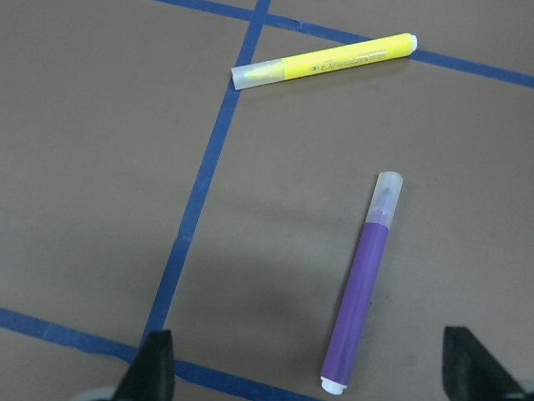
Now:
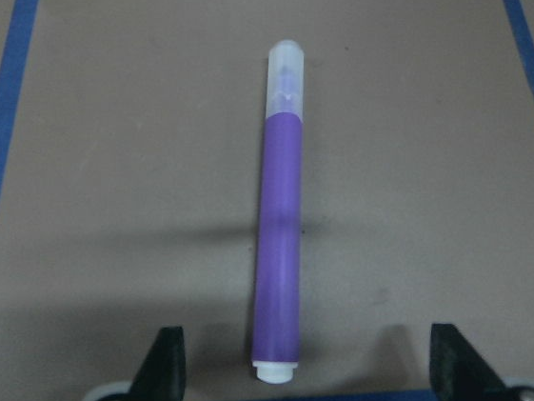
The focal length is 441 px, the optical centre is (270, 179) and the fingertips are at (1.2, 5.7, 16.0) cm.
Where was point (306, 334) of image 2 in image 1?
[356, 371]
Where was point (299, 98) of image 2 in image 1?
[391, 214]
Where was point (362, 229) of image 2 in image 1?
[410, 312]
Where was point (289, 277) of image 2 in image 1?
[356, 327]
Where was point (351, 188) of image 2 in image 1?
[410, 282]
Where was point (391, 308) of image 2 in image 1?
[415, 370]
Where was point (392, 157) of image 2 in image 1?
[444, 268]
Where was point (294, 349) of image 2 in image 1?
[347, 377]
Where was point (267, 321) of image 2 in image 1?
[335, 352]
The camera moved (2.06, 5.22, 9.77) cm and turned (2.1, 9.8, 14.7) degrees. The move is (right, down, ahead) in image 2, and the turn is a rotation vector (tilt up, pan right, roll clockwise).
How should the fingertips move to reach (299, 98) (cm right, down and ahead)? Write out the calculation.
In image 1: (391, 214)
Lens distortion: small
With the camera's turn undone = (391, 214) rotated by (-2.1, -9.8, -14.7) degrees = (320, 207)
Parallax in y = 207 - 98 = 109 px
Pixels from centre = 207 - 179 = 28 px
Depth = (focal length · move down - pixels from centre · move ahead) / parallax = (441 · 5.22 - 28 · 9.77) / 109 = (2302.02 - 273.56) / 109 = 2028.46 / 109 = 18.6 cm
Right of the camera = (x - centre x) · depth / focal length = (299 - 270) · 18.6 / 441 = 1.2 cm
Down from the camera = (y - centre y) · depth / focal length = (98 - 179) · 18.6 / 441 = -3.4 cm
Offset = (right, down, depth) - fingertips = (1.2, -3.4, 18.6) - (1.2, 5.7, 16.0) = (0.0, -9.1, 2.6) cm
Would the fingertips close on that exact spot? no
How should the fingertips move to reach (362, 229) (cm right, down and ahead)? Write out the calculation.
In image 1: (410, 312)
Lens distortion: small
With the camera's turn undone = (410, 312) rotated by (-2.1, -9.8, -14.7) degrees = (362, 294)
Parallax in y = 294 - 229 = 65 px
Pixels from centre = 294 - 179 = 115 px
Depth = (focal length · move down - pixels from centre · move ahead) / parallax = (441 · 5.22 - 115 · 9.77) / 65 = (2302.02 - 1123.55) / 65 = 1178.47 / 65 = 18.1 cm
Right of the camera = (x - centre x) · depth / focal length = (362 - 270) · 18.1 / 441 = 3.8 cm
Down from the camera = (y - centre y) · depth / focal length = (229 - 179) · 18.1 / 441 = 2.1 cm
Offset = (right, down, depth) - fingertips = (3.8, 2.1, 18.1) - (1.2, 5.7, 16.0) = (2.6, -3.6, 2.1) cm
Would the fingertips close on that exact spot? no
